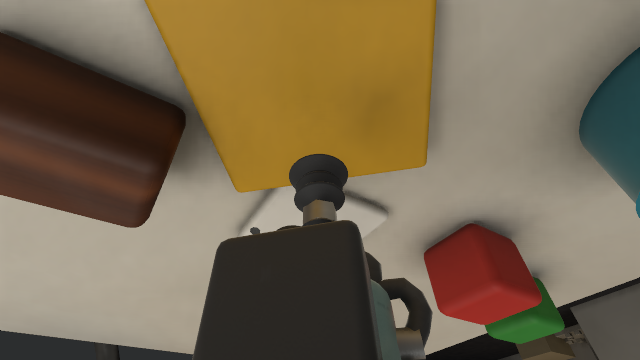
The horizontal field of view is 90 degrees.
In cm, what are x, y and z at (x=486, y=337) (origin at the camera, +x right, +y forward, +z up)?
(147.6, 284.3, -139.6)

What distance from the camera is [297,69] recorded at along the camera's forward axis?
150 millimetres

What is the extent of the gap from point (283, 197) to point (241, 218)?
0.170 feet

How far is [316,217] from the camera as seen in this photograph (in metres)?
0.112

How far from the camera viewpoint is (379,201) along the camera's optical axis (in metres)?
0.242

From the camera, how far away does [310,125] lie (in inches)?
6.72

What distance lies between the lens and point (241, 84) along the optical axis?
0.155 meters

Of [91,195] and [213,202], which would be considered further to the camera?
[213,202]

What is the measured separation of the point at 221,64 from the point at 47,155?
0.082m

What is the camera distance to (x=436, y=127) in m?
0.193

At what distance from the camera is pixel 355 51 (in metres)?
0.145

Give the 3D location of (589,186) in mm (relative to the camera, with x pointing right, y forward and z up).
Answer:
(199, 237, -5)

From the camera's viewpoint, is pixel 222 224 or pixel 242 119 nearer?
pixel 242 119

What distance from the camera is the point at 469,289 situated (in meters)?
0.239

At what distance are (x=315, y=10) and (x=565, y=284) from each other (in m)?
0.404

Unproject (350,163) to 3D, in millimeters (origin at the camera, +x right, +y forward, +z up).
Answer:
(18, 189, 10)

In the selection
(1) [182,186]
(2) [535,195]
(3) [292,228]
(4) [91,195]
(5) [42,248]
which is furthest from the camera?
(5) [42,248]

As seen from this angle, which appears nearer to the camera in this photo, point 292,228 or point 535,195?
point 292,228

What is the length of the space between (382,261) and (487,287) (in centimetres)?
9.9

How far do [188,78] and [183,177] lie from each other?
8.5cm

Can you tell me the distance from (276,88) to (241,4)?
1.52 inches

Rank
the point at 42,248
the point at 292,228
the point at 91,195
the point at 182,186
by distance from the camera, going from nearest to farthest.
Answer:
the point at 292,228 → the point at 91,195 → the point at 182,186 → the point at 42,248

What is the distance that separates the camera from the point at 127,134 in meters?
0.143
